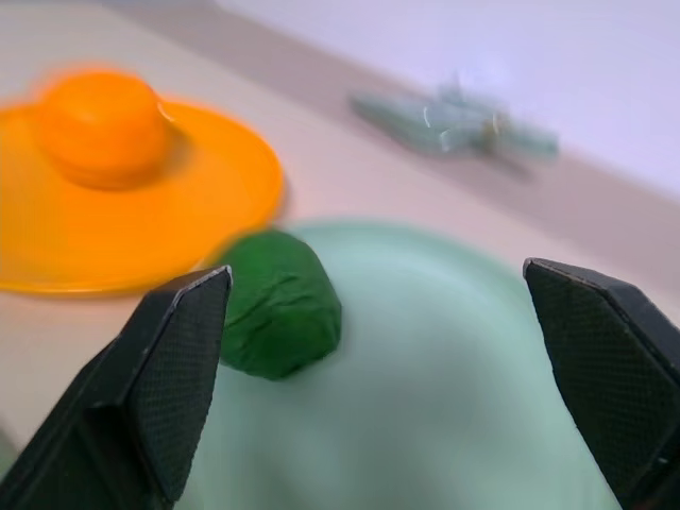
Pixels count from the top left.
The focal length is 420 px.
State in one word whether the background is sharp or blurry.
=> Blurry
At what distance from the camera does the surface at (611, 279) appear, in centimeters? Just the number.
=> 7.9
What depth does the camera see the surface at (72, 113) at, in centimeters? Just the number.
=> 23.0
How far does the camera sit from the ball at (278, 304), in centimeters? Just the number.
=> 15.4
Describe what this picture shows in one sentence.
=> A gripper's two black jaws are open over a pale green plate with a crumpled dark green ball on it, while an orange plate with a rounded orange object and a pale green item sit on the table behind.
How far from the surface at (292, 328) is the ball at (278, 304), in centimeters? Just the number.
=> 1.1
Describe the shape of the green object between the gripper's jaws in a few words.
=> Roughly round, slightly lumpy
